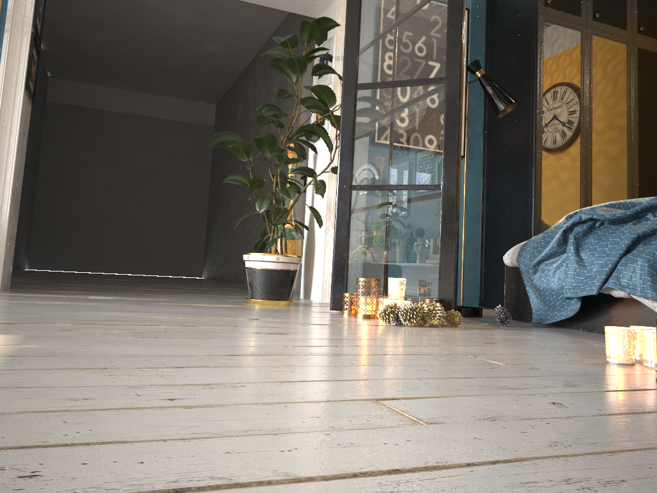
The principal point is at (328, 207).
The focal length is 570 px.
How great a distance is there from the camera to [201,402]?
85 centimetres

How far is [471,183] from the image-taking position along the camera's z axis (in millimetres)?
4527

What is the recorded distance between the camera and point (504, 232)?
4.26 meters

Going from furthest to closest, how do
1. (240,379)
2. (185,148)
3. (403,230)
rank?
(185,148) > (403,230) > (240,379)

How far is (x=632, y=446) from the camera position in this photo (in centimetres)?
74

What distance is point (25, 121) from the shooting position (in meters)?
3.50

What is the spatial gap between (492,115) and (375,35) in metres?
1.80

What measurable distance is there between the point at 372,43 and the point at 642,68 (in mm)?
2691

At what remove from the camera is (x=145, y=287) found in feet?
15.5

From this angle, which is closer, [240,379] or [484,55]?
[240,379]

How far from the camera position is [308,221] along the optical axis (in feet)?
14.1

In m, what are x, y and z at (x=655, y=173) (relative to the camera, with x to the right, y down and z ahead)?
(2.58, -0.27, 4.47)

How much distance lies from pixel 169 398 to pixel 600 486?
0.59 meters

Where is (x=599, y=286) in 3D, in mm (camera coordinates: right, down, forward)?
(1132, 330, 2371)

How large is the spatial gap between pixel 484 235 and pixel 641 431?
147 inches

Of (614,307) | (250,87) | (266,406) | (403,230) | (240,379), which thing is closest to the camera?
(266,406)

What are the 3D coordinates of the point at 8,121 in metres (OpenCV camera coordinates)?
(-1.85, -0.50, 3.27)

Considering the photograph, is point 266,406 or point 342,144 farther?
point 342,144

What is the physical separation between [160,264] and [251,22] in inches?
180

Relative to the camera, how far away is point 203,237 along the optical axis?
963 cm

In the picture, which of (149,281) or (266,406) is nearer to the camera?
(266,406)

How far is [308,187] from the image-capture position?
14.3 feet

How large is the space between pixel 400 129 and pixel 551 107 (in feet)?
5.67
